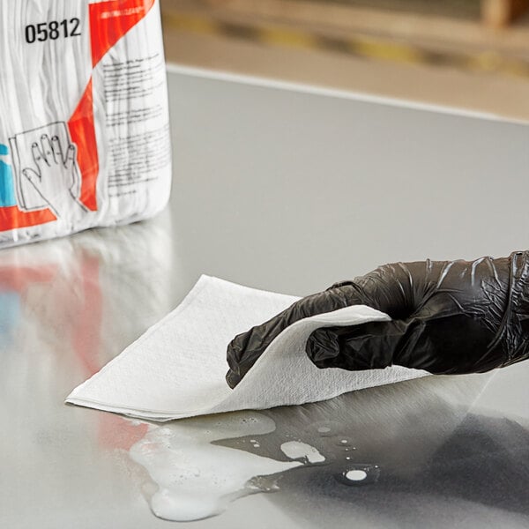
[request] How far is the folded paper towel at <201, 360> away from pixel <245, 356>? Round it. Spell it out.
[reply] Seven centimetres.
[request] What's the distance from my viewpoint to the folded paper towel? Round it. Spell it out.
[reply] One hundred two centimetres.
[request] Tell me how much more distant pixel <401, 203> is than pixel <245, 356>. Round it. Spell it out.
[reply] Thirty centimetres.
[request] Where along the depth axis is pixel <279, 264>, counting from the camera? Round it. Spell it out.
[reply] One hundred fifteen centimetres.
[request] Give me the range from the camera to pixel <524, 167>. Round it. Spell it out.
[reply] One hundred thirty-two centimetres.
